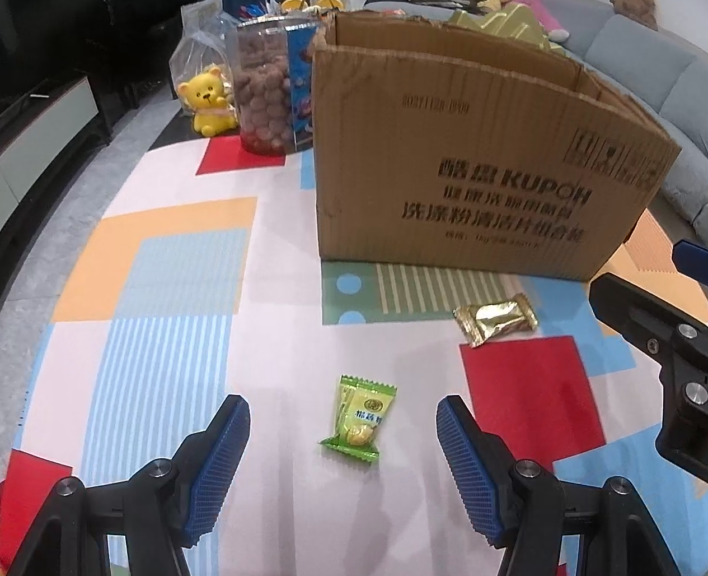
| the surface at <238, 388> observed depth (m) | 0.188 |
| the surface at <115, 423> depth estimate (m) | 0.164 |
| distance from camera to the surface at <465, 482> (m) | 0.082 |
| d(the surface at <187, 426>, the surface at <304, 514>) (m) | 0.083 |
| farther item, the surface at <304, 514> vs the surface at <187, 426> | surface at <187, 426> |
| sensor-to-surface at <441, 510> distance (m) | 0.149 |
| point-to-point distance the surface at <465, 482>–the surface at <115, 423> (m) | 0.201 |
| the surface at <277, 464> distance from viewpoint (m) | 0.162 |
